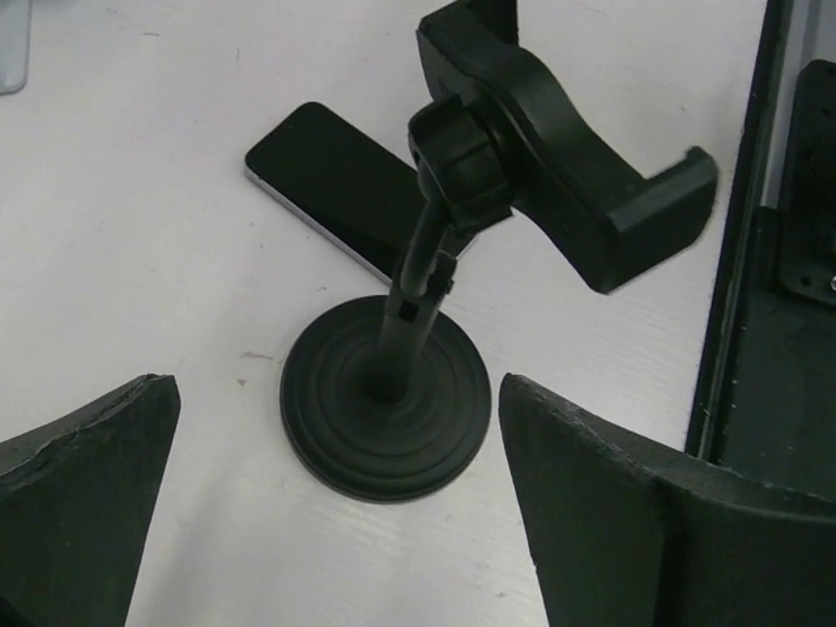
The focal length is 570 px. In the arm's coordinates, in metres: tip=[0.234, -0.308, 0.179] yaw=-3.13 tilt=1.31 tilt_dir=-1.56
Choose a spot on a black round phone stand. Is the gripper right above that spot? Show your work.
Black round phone stand: pixel (384, 451)
Where the gripper would land: (336, 478)
Offset right in the image ≈ 0.024 m
Offset up in the image ≈ 0.013 m
Image right, in the arm's axes = (cos(yaw), sin(yaw)) = (cos(-3.13), sin(-3.13)) = (-1.000, -0.012)
Image up, in the arm's axes = (-sin(yaw), cos(yaw)) = (0.012, -1.000)
Move = offset right × image right + offset up × image up = 0.024 × (-1.000, -0.012) + 0.013 × (0.012, -1.000) = (-0.024, -0.013) m
Goal = tip + move = (0.234, -0.308) + (-0.024, -0.013) = (0.210, -0.321) m
Distance to move = √((-0.024)² + (-0.013)²) = 0.027 m
Lined up (within 0.02 m)? 0.027 ≥ 0.02, so no
